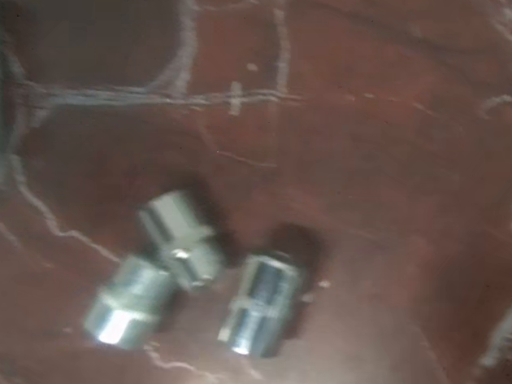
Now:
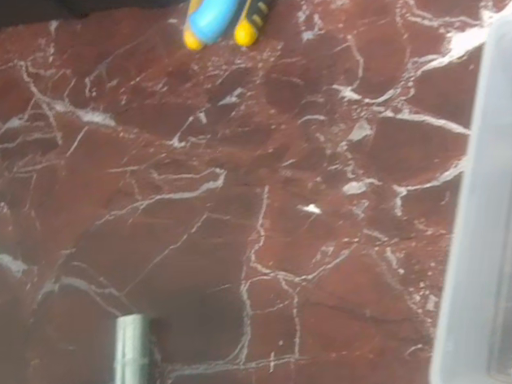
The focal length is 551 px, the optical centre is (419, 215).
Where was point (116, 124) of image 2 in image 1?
out of view
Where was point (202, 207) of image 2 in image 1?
out of view
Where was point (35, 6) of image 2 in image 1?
out of view
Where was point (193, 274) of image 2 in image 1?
out of view
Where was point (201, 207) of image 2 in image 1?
out of view
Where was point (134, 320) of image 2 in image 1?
out of view
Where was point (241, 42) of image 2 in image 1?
out of view
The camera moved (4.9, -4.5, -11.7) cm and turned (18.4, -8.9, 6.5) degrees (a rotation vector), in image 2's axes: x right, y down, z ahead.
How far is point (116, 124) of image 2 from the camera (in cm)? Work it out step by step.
In image 1: out of view, so can't triangulate
Depth by eye ≈ 36.5 cm
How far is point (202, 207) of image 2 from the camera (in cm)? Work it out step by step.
In image 1: out of view, so can't triangulate
Depth by eye ≈ 32.9 cm
